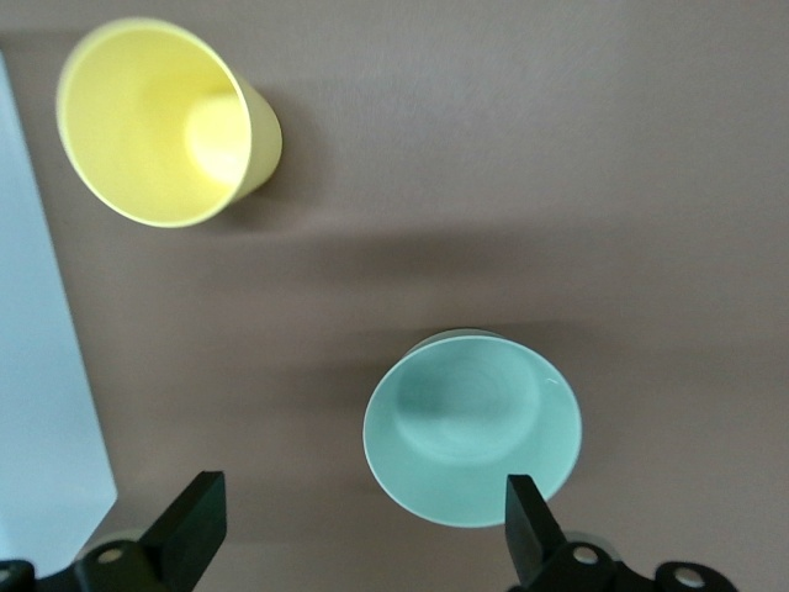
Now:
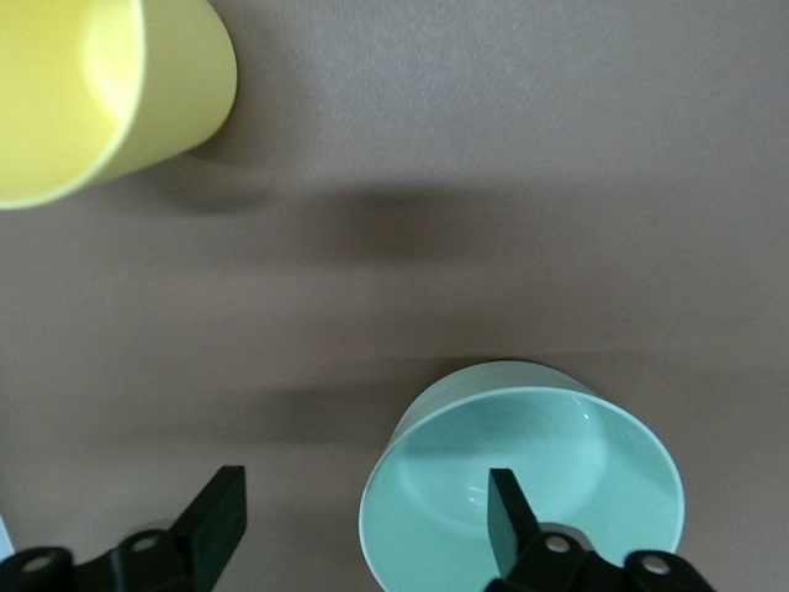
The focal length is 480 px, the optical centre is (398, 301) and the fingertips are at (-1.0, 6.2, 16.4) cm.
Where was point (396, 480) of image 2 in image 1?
[389, 417]
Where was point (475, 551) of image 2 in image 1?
[449, 473]
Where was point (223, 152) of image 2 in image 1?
[272, 189]
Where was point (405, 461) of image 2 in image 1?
[395, 403]
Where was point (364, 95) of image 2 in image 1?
[363, 153]
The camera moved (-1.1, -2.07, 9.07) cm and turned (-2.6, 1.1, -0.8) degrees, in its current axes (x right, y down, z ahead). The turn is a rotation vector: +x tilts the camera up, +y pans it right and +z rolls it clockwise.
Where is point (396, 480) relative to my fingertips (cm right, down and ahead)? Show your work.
Match in image 1: (389, 417)
Lens distortion: small
Without the rotation = (389, 417) rotated by (2.6, -1.1, 0.8) degrees = (378, 394)
Parallax in y = 394 − 480 = -86 px
Pixels from centre = 394 − 301 = 93 px
Depth = (focal length × move down − pixels from centre × move ahead) ÷ parallax = (480 × (-2.07) − 93 × 9.07) ÷ (-86) = (-993.6 − 843.51) ÷ (-86) = -1837.11 ÷ (-86) = 21.4 cm
Right of the camera = (x − centre x) × depth ÷ focal length = (396 − 398) × 21.4 ÷ 480 = -0.1 cm
Down from the camera = (y − centre y) × depth ÷ focal length = (480 − 301) × 21.4 ÷ 480 = 8.0 cm
From the fingertips = (right, down, depth) − fingertips = (-0.1, 8.0, 21.4) − (-1.0, 6.2, 16.4) = (0.9, 1.8, 5.0) cm
Between the fingers? no
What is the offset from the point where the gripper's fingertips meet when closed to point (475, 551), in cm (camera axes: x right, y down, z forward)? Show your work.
Match in image 1: (449, 473)
Lens distortion: small
Without the rotation = (449, 473) rotated by (2.6, -1.1, 0.8) degrees = (437, 449)
Parallax in y = 449 − 551 = -102 px
Pixels from centre = 449 − 301 = 148 px
Depth = (focal length × move down − pixels from centre × move ahead) ÷ parallax = (480 × (-2.07) − 148 × 9.07) ÷ (-102) = (-993.6 − 1342.36) ÷ (-102) = -2335.96 ÷ (-102) = 22.9 cm
Right of the camera = (x − centre x) × depth ÷ focal length = (475 − 398) × 22.9 ÷ 480 = 3.7 cm
Down from the camera = (y − centre y) × depth ÷ focal length = (551 − 301) × 22.9 ÷ 480 = 11.9 cm
From the fingertips = (right, down, depth) − fingertips = (3.7, 11.9, 22.9) − (-1.0, 6.2, 16.4) = (4.7, 5.7, 6.5) cm
Between the fingers? no
